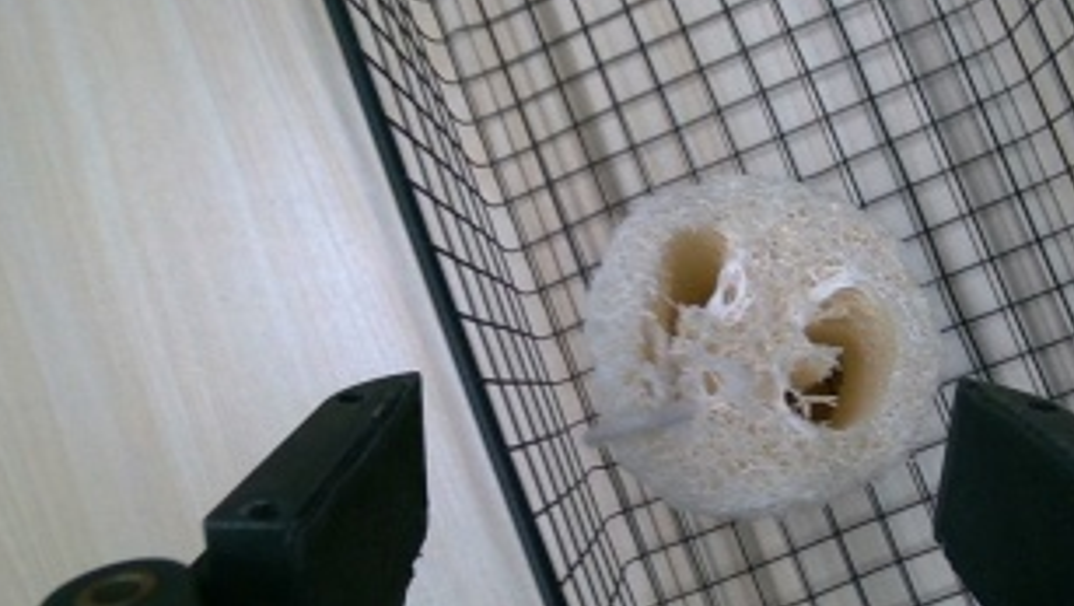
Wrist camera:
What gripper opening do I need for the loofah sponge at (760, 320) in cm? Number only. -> 5.8
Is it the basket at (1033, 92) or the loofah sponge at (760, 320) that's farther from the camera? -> basket
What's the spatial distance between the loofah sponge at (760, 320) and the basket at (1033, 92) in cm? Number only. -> 12.4
